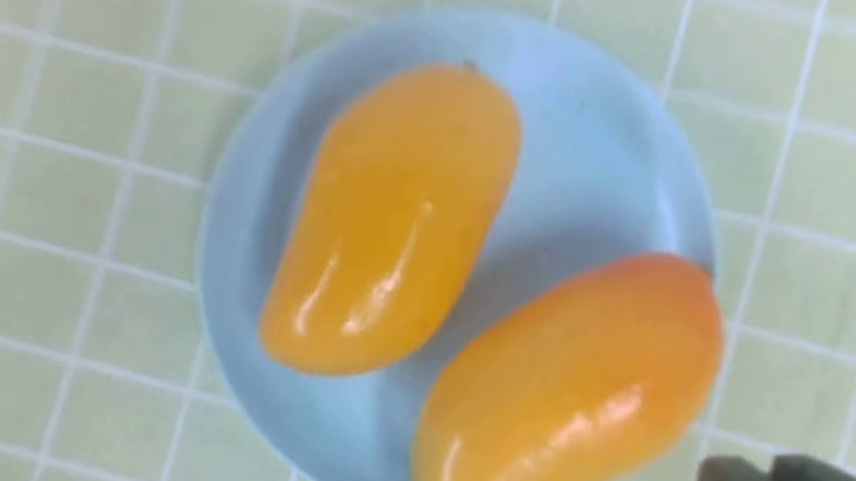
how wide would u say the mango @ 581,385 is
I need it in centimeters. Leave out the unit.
6.4

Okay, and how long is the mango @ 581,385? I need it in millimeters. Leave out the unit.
114

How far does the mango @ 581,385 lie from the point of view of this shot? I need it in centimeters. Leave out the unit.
29.7

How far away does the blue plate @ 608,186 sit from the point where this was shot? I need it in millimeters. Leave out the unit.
357

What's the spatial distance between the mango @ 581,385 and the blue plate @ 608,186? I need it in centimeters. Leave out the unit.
9.9

